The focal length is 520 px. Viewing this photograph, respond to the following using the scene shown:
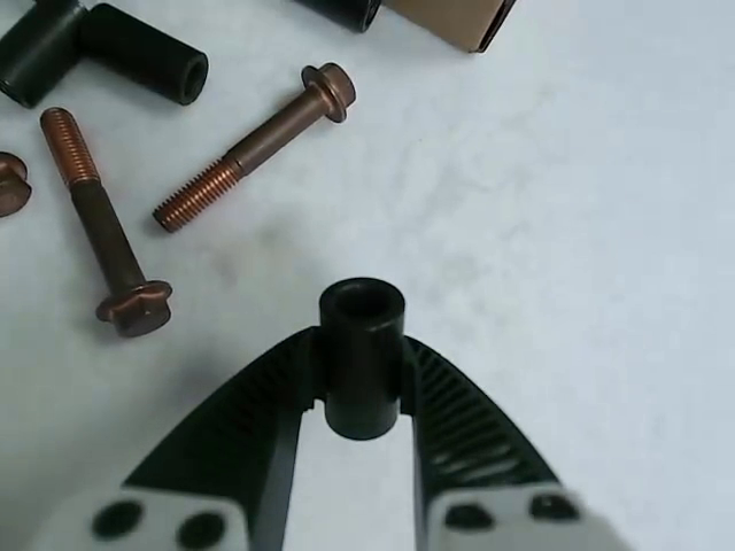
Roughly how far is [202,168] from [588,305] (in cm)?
13.8

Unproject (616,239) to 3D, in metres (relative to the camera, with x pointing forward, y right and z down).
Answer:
(0.188, 0.086, -0.013)

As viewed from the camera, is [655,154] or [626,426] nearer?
[626,426]

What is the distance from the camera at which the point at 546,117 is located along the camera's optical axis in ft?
0.64

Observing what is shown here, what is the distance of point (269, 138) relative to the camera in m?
0.17

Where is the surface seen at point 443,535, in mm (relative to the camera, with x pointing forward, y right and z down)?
(73, 9, 36)

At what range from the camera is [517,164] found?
0.19 metres

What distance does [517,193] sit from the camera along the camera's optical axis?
0.610 ft

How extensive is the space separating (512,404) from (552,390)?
1.5cm

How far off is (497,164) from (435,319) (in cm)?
6.2

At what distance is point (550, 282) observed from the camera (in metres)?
0.18

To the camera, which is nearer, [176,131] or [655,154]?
[176,131]

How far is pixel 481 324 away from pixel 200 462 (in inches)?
4.23

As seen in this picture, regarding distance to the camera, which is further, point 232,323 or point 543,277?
point 543,277

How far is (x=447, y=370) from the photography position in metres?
0.12

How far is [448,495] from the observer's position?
8.1cm

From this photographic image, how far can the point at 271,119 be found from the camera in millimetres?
167

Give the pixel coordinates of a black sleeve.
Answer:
[362,316]
